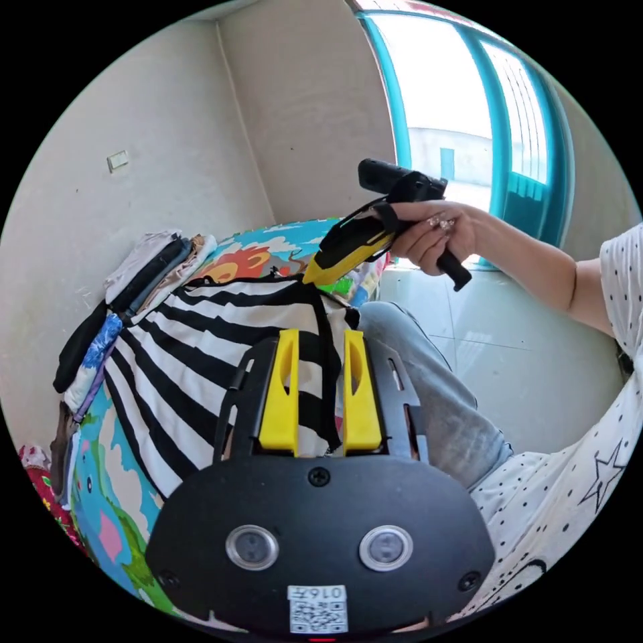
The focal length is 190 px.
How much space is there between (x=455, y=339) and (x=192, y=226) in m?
1.99

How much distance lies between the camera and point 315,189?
1442mm

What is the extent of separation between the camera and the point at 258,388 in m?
0.08

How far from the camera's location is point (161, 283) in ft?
1.97

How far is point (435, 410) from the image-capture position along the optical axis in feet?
0.89

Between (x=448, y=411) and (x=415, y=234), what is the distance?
29.1 cm

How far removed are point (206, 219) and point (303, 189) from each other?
90.7 cm

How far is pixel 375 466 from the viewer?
0.155 ft

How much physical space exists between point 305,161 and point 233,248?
1223mm

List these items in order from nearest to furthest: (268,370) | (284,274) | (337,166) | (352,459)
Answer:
(352,459), (268,370), (284,274), (337,166)

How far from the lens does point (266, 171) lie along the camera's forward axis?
1.37 meters

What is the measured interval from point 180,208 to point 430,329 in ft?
6.33

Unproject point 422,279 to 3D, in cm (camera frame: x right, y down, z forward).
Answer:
(92.3, -45.4, 157.8)

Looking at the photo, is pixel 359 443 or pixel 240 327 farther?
pixel 240 327

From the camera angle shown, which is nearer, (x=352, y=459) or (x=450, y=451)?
(x=352, y=459)

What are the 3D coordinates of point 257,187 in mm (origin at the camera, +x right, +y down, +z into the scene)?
(-634, -1356, 1451)

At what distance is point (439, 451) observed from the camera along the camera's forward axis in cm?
25.1

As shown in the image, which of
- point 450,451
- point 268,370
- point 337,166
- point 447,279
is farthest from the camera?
point 447,279

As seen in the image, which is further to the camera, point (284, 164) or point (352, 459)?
point (284, 164)

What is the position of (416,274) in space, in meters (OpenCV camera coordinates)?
(0.894, -0.512, 1.636)

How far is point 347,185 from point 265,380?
1782 mm

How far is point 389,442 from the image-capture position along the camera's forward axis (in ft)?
0.19

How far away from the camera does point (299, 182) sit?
55.76 inches
